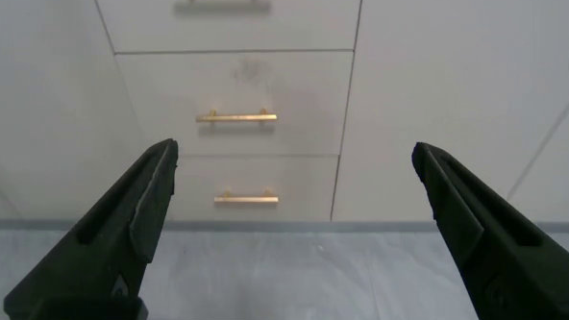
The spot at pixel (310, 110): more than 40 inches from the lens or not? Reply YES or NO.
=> NO
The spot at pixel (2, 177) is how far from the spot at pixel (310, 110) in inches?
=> around 29.7 inches
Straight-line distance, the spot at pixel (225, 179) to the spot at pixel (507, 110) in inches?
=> around 24.3 inches
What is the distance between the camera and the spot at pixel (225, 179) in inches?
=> around 29.1 inches
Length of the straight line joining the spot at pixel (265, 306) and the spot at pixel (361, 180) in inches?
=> around 14.7 inches
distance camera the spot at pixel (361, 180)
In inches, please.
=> around 29.7 inches
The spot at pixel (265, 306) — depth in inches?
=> around 28.8 inches
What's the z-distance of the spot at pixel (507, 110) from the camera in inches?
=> around 25.1 inches
